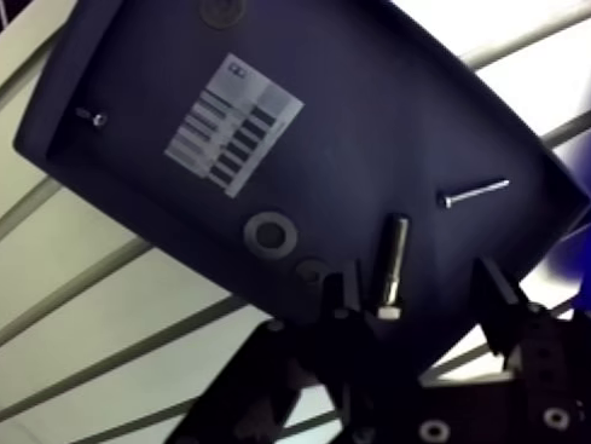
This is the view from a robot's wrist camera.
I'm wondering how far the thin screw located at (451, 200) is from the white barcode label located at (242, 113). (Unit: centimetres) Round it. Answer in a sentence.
They're about 9 centimeters apart.
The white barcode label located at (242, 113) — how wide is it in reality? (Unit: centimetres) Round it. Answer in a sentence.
I'd say 4 centimeters.
